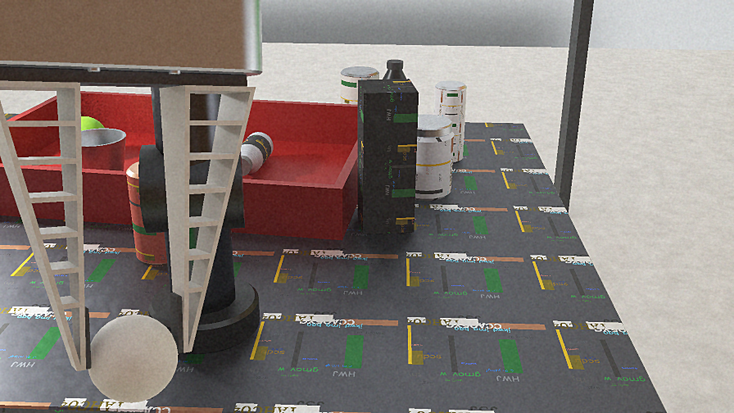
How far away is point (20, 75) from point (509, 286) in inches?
28.02

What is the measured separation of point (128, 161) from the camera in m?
1.312

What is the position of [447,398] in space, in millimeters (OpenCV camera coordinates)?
(76, 182, 732)

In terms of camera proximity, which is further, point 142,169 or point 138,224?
point 138,224

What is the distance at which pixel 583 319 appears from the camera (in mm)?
864

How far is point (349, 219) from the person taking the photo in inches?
43.02

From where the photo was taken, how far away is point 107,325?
0.349 metres

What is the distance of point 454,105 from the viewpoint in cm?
127.8

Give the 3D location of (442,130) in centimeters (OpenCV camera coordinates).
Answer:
(11.1, -11.1, 113.3)

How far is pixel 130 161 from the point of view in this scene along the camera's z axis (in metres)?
1.316

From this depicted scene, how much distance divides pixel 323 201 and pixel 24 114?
61.5cm

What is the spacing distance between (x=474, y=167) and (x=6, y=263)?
0.731m

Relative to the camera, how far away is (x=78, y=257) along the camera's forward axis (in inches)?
12.95

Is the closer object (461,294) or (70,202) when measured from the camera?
(70,202)

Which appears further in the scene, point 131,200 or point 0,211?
point 0,211

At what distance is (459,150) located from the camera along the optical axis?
131.7 centimetres
